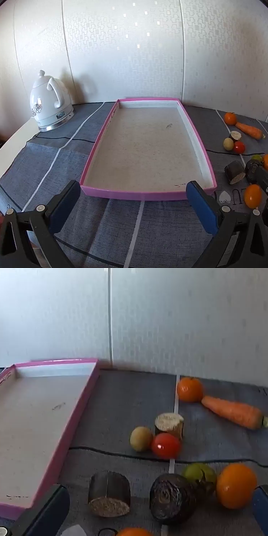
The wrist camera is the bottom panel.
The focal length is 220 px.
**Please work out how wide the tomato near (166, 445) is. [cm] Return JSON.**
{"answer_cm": 3.0}

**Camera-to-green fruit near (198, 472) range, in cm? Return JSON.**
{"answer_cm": 18.0}

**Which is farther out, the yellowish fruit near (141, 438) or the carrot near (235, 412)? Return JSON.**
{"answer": "carrot"}

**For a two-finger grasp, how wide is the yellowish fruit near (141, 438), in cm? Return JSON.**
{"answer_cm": 2.3}

